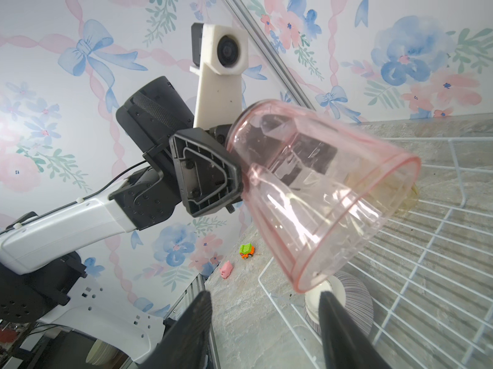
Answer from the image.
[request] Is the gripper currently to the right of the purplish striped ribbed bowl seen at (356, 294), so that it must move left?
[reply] nope
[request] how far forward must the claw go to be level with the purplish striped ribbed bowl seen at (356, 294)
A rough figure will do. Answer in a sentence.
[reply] The fingertips would come level with the purplish striped ribbed bowl seen at (356, 294) after a forward move of 14 cm.
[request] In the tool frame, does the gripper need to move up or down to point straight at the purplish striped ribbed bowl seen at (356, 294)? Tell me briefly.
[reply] Move down.
